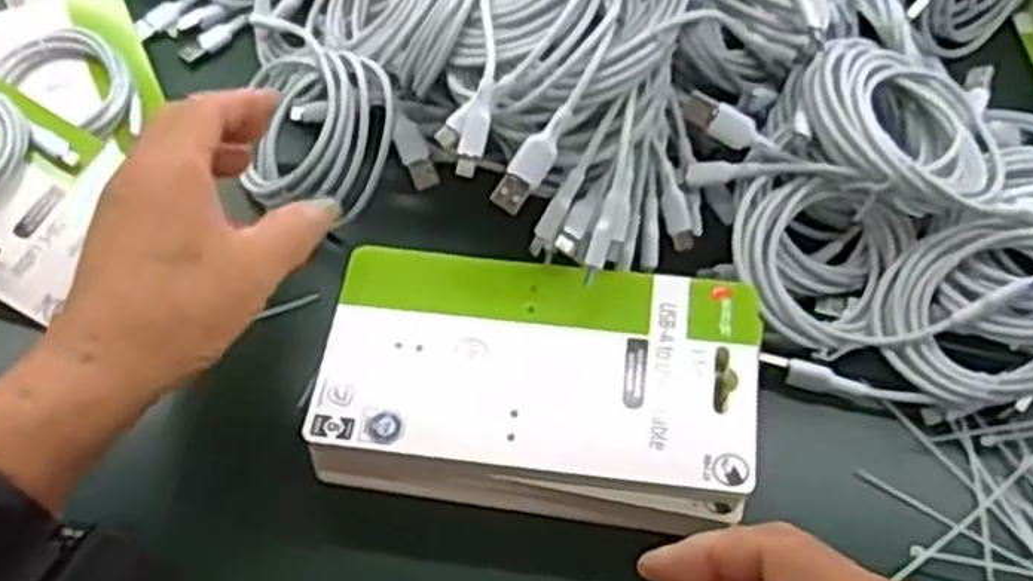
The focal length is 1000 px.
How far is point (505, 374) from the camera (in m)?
0.415
